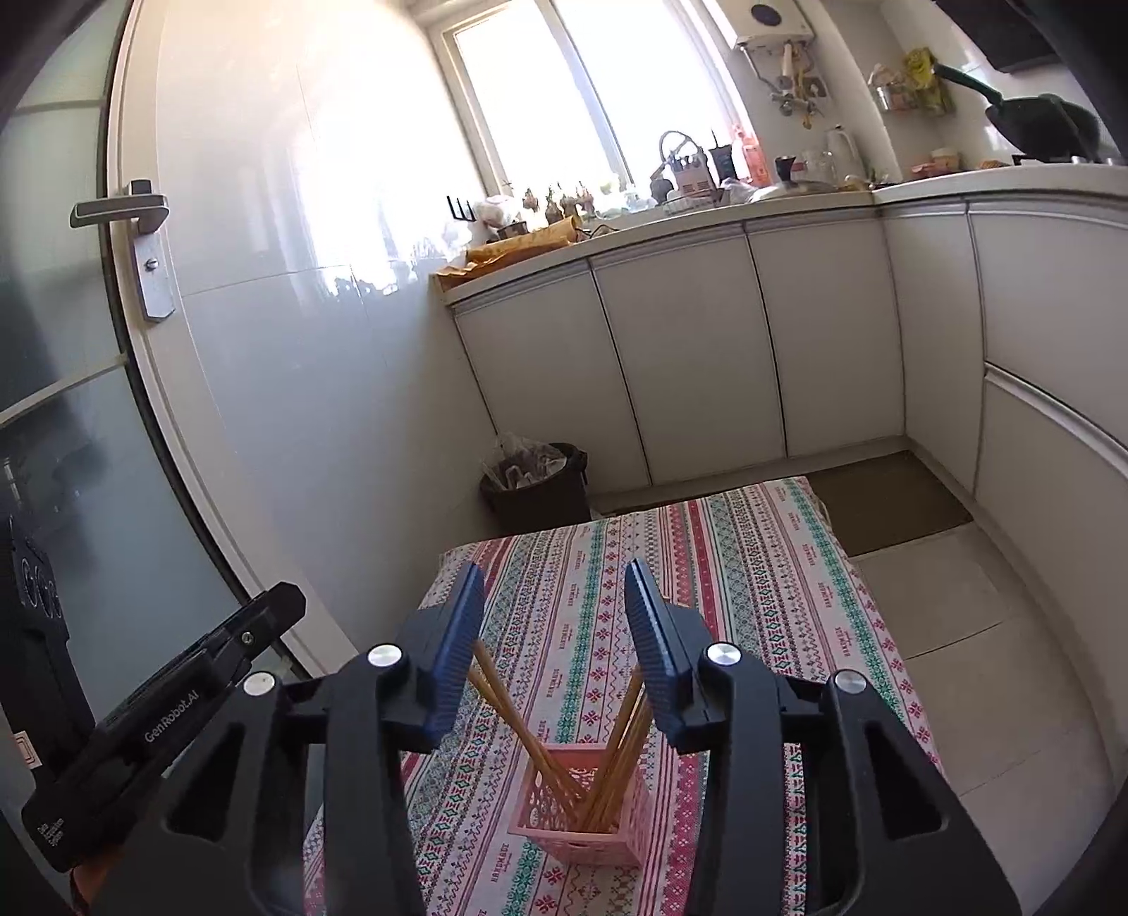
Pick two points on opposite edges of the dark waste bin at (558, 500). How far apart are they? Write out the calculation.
True size ≈ 25.6 cm
Edges: (484, 497), (586, 479)
Apparent size = √((586 - 484)² + (497 - 479)²) = 104 px
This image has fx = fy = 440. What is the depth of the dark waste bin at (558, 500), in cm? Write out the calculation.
Depth = focal length · true size / apparent size = 440 · 25.6 / 104 = 108.3 cm
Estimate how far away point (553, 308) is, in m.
1.061
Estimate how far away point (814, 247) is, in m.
0.835
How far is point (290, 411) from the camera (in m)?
0.579
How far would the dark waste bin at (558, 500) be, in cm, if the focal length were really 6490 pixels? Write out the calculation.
Depth = focal length · true size / apparent size = 6490 · 25.6 / 104 = 1597.5 cm
